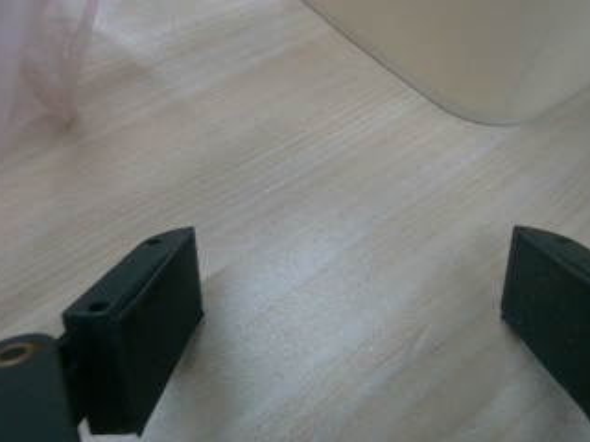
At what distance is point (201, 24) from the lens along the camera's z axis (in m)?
0.167

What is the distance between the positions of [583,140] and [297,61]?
10.4 cm

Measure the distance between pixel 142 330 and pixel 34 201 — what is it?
0.083 meters

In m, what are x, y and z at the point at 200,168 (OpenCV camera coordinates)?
(-0.030, -0.017, 0.129)

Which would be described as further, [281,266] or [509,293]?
[281,266]

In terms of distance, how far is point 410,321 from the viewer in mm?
100

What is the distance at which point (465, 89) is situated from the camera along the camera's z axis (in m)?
0.124

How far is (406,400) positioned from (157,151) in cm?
10.4

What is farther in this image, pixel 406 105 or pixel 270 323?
pixel 406 105

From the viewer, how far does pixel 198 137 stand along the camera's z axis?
13.6 cm

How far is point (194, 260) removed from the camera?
8.8 centimetres

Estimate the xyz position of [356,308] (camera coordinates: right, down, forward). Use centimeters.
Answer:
(1.6, 2.3, 10.3)

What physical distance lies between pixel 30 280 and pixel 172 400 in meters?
0.053

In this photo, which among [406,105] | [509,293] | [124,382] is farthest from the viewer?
[406,105]

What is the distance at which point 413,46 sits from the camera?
13.0 centimetres

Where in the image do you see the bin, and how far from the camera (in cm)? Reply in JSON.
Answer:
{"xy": [502, 56], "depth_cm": 10.8}

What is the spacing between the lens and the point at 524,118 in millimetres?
126

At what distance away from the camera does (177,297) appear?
80 mm
